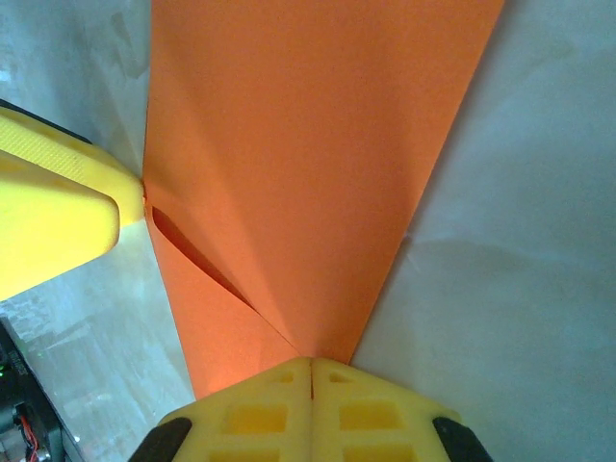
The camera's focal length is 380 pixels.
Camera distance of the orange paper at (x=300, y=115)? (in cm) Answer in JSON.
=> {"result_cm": 8.2}
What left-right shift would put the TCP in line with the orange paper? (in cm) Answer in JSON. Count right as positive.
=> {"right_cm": -0.2}
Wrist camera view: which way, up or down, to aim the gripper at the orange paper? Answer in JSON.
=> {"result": "up"}
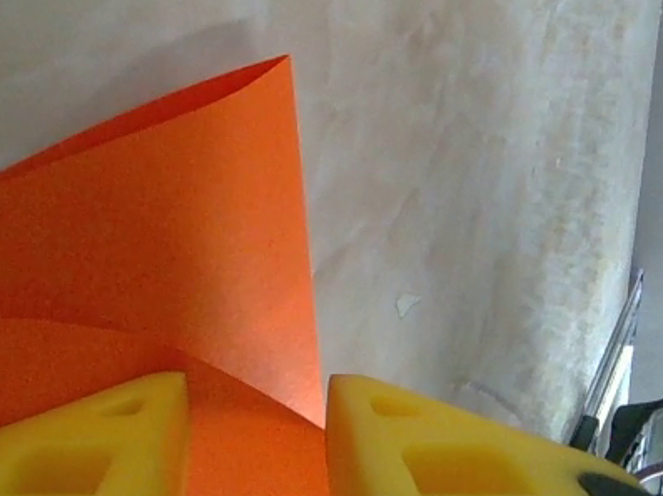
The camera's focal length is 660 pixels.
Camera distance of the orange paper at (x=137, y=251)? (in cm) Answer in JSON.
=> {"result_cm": 8.8}
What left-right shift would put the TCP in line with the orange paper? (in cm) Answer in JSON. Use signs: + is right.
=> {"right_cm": -1.6}
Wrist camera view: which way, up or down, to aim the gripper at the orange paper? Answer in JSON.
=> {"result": "up"}
